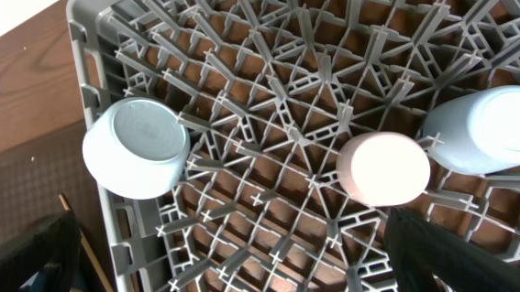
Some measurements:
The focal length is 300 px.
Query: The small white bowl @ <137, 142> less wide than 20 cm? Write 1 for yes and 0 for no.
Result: 1
